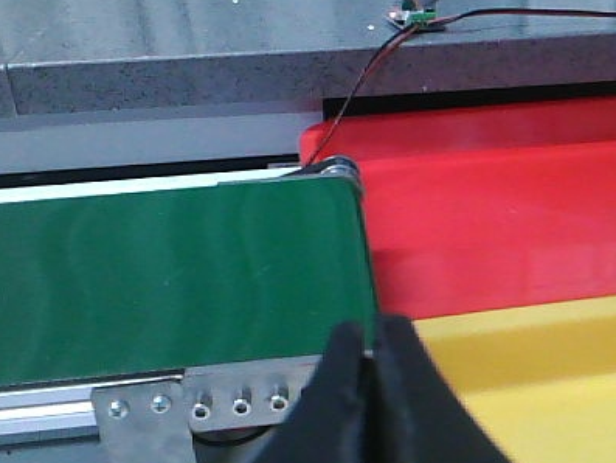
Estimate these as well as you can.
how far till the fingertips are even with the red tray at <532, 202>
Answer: 0.392 metres.
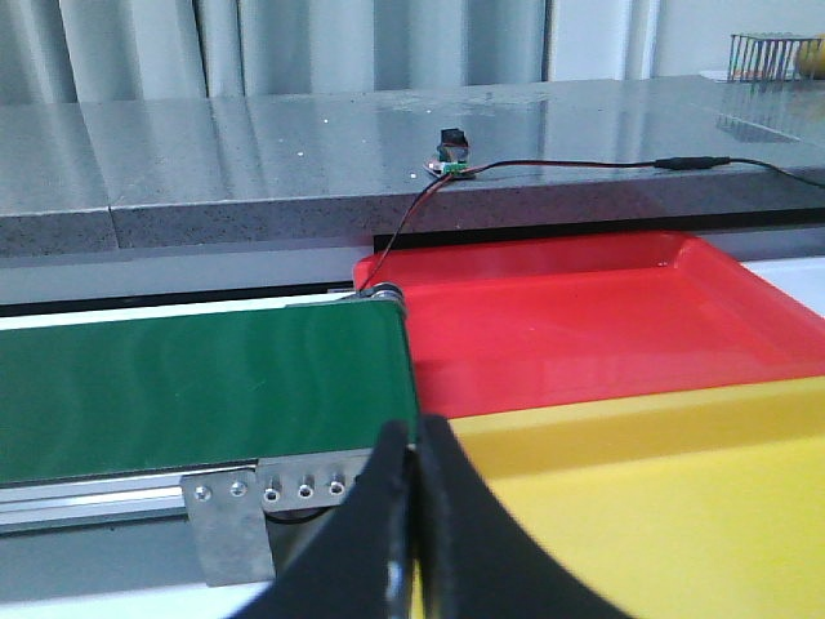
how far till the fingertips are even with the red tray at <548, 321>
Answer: 0.391 metres.
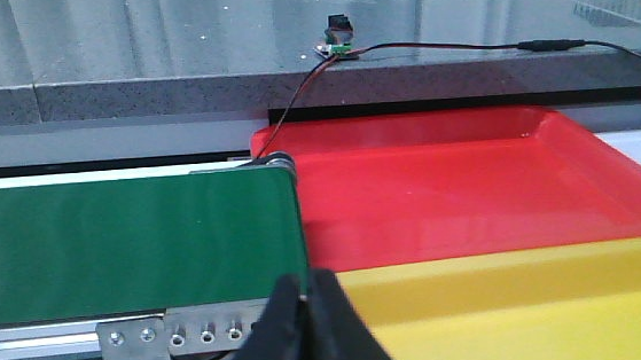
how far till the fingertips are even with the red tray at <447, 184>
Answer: 0.396 metres.
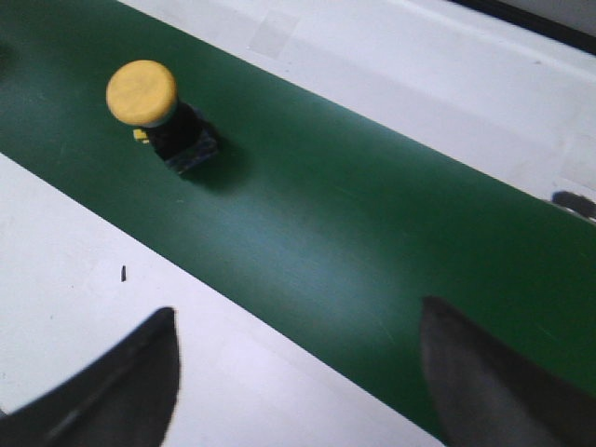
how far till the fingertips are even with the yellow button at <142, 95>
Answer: 0.144 metres.
